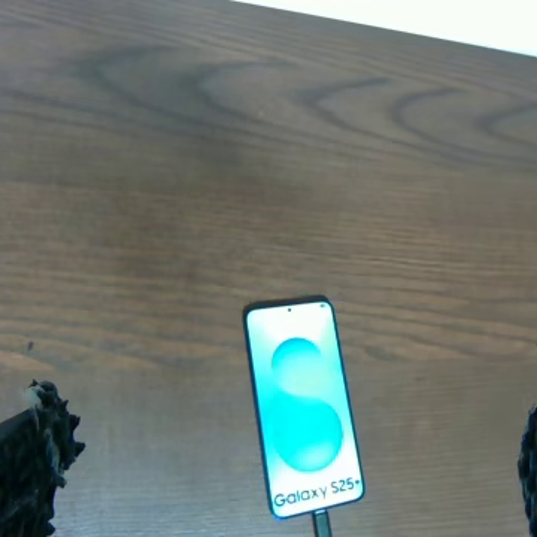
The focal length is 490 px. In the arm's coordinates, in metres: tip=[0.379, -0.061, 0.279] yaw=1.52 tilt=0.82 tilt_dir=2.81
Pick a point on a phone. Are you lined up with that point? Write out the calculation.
Phone: at (299, 378)
Spot straight below the gripper: (186, 433)
Error right in the picture ≈ 0.082 m
Error up in the picture ≈ 0.042 m
Picture right, in the arm's axes = (cos(yaw), sin(yaw)) = (cos(1.52), sin(1.52)) = (0.051, 0.999)
Picture up, in the arm's axes = (-sin(yaw), cos(yaw)) = (-0.999, 0.051)
Move = error right × picture right + error up × picture up = 0.082 × (0.051, 0.999) + 0.042 × (-0.999, 0.051) = (-0.038, 0.084) m
New position = tip + move = (0.379, -0.061) + (-0.038, 0.084) = (0.341, 0.023) m
Distance to move = √((-0.038)² + 0.084²) = 0.092 m
Lined up (within 0.02 m)? 0.092 ≥ 0.02, so no
